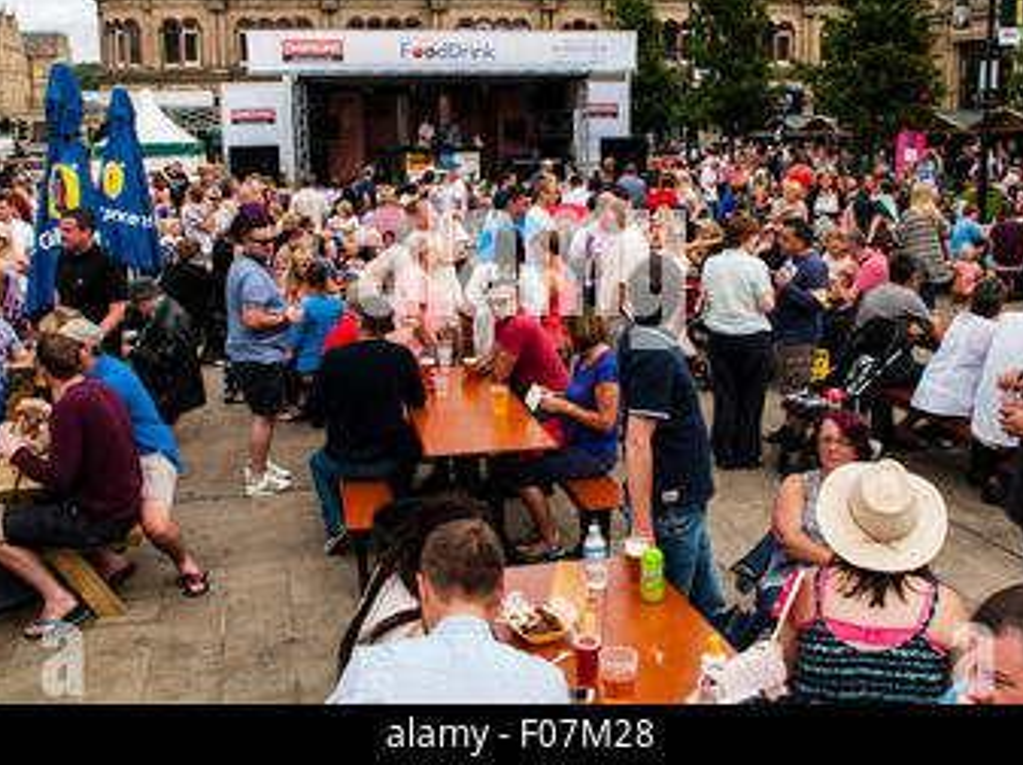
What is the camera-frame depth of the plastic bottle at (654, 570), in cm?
347.3
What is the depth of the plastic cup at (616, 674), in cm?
288.7
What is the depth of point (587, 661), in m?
2.988
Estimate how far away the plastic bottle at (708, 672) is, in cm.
283.8
